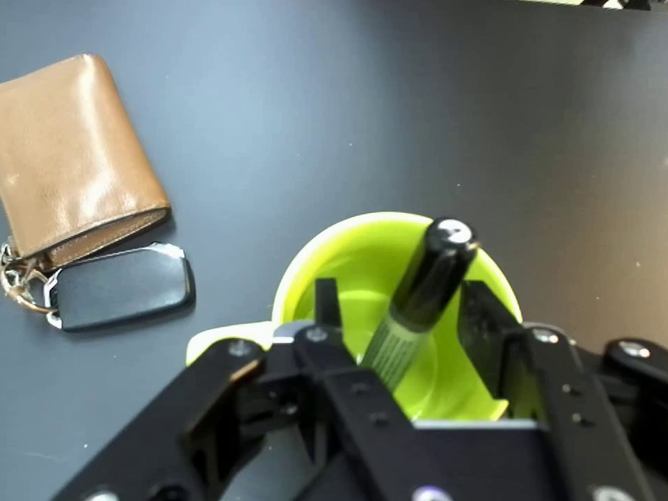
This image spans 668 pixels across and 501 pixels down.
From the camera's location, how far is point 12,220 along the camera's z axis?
0.248m

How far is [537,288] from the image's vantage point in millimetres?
287

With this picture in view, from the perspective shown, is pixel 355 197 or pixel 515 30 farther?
pixel 515 30

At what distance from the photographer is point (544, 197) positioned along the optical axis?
308 mm

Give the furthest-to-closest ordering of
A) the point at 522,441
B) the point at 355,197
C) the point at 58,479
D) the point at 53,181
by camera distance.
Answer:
the point at 355,197
the point at 53,181
the point at 58,479
the point at 522,441

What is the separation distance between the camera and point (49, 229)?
0.247 meters

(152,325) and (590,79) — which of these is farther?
(590,79)

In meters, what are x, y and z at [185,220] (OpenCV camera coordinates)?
(-0.084, -0.017, 0.284)

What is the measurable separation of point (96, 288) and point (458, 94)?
9.59 inches

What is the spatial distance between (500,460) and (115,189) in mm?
233

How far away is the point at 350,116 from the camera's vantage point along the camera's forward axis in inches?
12.45

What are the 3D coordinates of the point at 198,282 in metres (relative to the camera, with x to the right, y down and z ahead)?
(-0.073, 0.017, 0.273)

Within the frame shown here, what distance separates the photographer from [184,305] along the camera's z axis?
260 mm

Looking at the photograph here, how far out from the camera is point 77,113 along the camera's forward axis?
274 mm

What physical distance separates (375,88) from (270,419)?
254mm

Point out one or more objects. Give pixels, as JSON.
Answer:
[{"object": "mug", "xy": [342, 260]}, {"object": "black-capped marker", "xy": [418, 307]}]

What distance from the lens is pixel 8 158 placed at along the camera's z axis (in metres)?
0.259

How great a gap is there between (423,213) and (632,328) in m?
0.128
